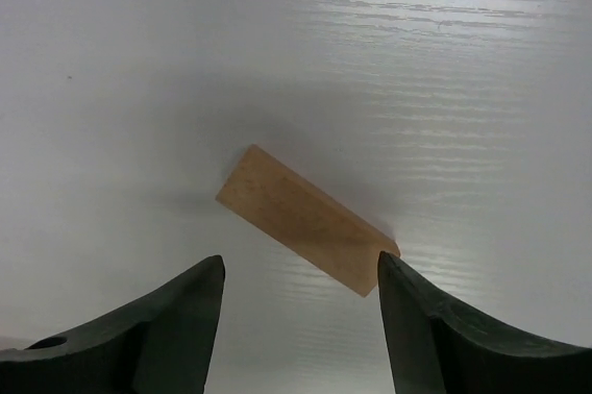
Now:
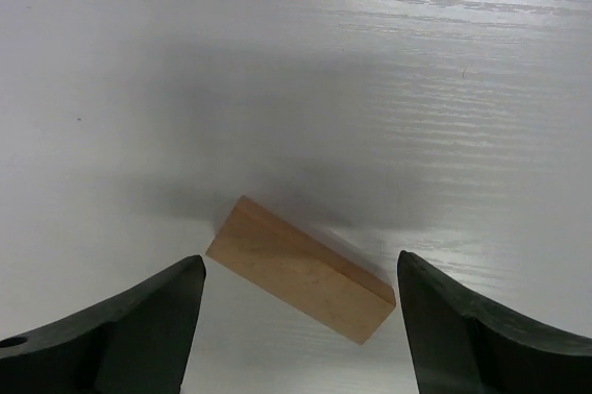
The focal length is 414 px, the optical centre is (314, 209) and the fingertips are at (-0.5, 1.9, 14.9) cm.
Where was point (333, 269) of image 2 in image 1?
[340, 218]
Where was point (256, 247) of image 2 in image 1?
[267, 192]
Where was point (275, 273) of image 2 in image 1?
[283, 219]
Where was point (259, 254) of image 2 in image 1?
[268, 200]
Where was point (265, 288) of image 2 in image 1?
[270, 238]
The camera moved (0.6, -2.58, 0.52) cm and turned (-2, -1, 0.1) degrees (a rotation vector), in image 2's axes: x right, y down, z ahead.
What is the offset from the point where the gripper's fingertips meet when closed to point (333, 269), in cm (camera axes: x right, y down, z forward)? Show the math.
Same point in image 1: (340, 218)
Lens distortion: small
Without the rotation = (340, 218) rotated by (2, 1, -0.1) degrees = (347, 203)
Disparity in y = 203 - 269 = -66 px
Pixels from centre = 203 - 209 = -6 px
Depth = (focal length * move down - pixels from centre * move ahead) / disparity = (414 * (-2.58) - (-6) * 0.52) / (-66) = (-1068.12 - (-3.12)) / (-66) = -1065 / (-66) = 16.1 cm
Right of the camera = (x - centre x) * depth / focal length = (333 - 314) * 16.1 / 414 = 0.7 cm
Down from the camera = (y - centre y) * depth / focal length = (269 - 209) * 16.1 / 414 = 2.3 cm
From the fingertips = (right, down, depth) - fingertips = (0.7, 2.3, 16.1) - (-0.5, 1.9, 14.9) = (1.2, 0.4, 1.2) cm
Between the fingers? maybe
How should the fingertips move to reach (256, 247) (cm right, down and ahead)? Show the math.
Same point in image 1: (267, 192)
Lens distortion: small
Without the rotation = (267, 192) rotated by (2, 1, -0.1) degrees = (274, 178)
Disparity in y = 178 - 247 = -69 px
Pixels from centre = 178 - 209 = -31 px
Depth = (focal length * move down - pixels from centre * move ahead) / disparity = (414 * (-2.58) - (-31) * 0.52) / (-69) = (-1068.12 - (-16.12)) / (-69) = -1052 / (-69) = 15.2 cm
Right of the camera = (x - centre x) * depth / focal length = (256 - 314) * 15.2 / 414 = -2.1 cm
Down from the camera = (y - centre y) * depth / focal length = (247 - 209) * 15.2 / 414 = 1.4 cm
From the fingertips = (right, down, depth) - fingertips = (-2.1, 1.4, 15.2) - (-0.5, 1.9, 14.9) = (-1.6, -0.5, 0.3) cm
Between the fingers? maybe
